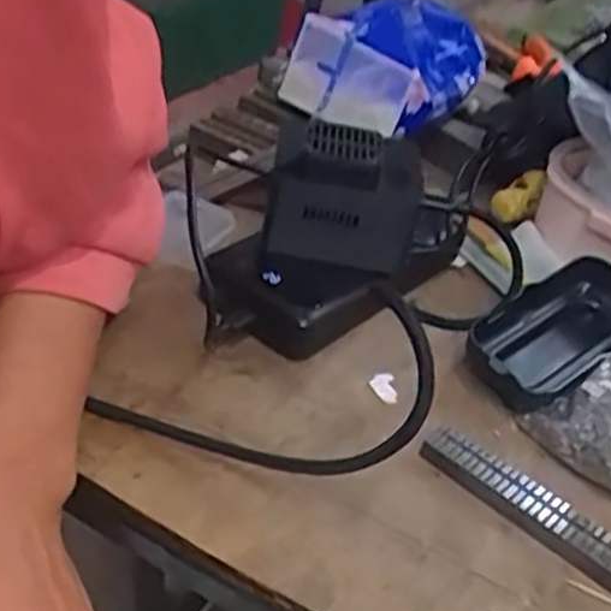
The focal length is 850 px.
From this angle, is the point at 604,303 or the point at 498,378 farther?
the point at 604,303

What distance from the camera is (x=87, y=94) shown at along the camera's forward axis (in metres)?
0.271

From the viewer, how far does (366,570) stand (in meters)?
0.317

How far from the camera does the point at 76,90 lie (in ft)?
0.876

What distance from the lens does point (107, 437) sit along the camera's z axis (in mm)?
352

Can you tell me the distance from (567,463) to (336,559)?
0.411 ft

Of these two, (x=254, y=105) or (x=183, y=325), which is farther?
(x=254, y=105)

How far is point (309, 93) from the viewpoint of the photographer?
0.551m

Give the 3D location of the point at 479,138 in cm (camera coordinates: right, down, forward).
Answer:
(11.8, -11.3, 58.9)

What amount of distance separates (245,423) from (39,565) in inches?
5.08

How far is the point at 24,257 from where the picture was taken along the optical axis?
301 millimetres

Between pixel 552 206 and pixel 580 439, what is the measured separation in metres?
0.162

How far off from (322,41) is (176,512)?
13.11 inches

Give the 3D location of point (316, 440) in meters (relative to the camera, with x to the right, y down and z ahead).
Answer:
(0.005, 0.060, 0.372)

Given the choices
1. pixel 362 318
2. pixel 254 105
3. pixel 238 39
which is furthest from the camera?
pixel 238 39

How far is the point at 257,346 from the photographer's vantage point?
41.6 cm

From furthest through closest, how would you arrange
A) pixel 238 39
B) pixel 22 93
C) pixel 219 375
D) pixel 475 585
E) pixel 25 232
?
1. pixel 238 39
2. pixel 219 375
3. pixel 475 585
4. pixel 25 232
5. pixel 22 93

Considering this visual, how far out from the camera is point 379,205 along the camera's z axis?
1.365ft

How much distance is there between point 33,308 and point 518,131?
36.4cm

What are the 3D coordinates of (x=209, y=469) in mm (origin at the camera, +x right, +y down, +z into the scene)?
(-39, 68, 346)

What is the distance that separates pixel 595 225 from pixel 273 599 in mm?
278

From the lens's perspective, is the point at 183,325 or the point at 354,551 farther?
the point at 183,325

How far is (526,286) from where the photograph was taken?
1.430 feet
